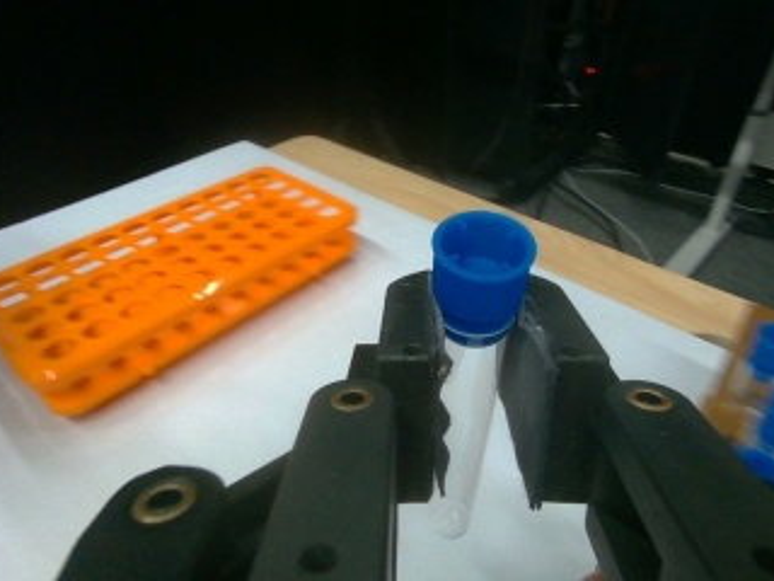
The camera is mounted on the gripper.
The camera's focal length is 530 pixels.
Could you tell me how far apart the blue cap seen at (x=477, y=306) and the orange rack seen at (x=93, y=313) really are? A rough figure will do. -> 32 centimetres
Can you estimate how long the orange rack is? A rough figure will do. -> 24 centimetres
